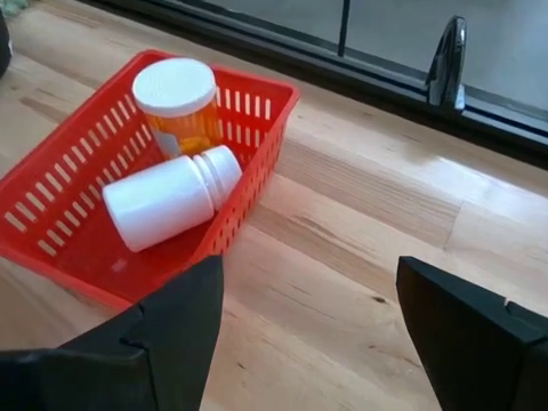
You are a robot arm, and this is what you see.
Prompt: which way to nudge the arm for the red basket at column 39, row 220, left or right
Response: left

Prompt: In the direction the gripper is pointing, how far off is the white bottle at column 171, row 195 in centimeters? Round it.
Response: approx. 9 cm

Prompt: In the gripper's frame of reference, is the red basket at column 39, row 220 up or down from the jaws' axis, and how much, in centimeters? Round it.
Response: down 2 cm

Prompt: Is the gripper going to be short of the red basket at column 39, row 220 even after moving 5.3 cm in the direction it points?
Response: yes

